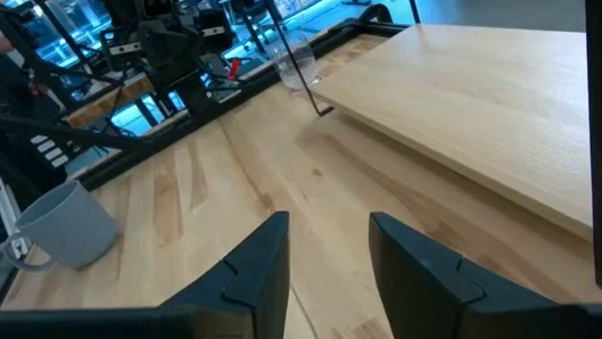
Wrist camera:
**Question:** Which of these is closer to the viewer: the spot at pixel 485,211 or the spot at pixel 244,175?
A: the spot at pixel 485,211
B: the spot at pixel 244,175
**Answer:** A

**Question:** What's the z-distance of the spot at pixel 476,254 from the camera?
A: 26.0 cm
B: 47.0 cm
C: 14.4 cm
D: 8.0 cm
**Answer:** A

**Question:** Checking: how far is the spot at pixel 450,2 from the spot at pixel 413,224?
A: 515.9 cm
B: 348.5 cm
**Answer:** B

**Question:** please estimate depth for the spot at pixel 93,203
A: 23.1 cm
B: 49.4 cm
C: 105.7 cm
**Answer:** B

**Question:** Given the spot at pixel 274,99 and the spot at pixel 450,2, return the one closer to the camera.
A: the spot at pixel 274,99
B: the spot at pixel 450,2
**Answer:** A

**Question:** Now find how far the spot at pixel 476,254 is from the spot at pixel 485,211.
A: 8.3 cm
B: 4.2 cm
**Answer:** B

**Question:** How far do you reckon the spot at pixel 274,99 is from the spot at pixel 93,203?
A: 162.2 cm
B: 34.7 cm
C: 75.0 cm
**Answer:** B

